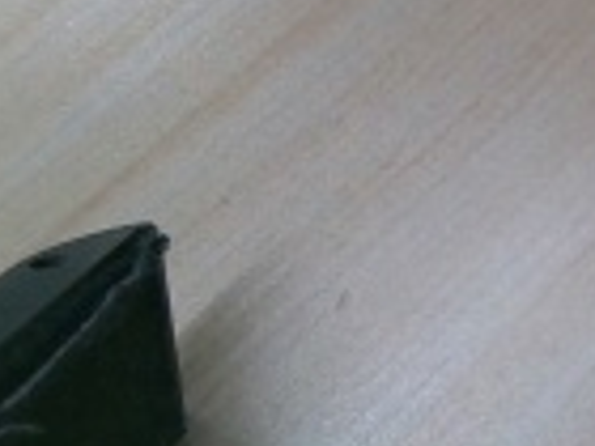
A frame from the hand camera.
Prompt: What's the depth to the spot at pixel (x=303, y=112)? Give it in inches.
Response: 6.2

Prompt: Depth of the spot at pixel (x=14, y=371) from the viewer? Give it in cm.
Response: 7.8

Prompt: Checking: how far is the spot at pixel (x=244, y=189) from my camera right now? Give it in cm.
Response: 15.3

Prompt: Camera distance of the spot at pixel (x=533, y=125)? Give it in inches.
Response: 5.7

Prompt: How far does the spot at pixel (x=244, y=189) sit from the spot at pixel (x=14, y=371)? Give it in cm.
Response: 7.8

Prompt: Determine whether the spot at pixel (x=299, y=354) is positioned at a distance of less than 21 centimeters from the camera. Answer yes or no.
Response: yes

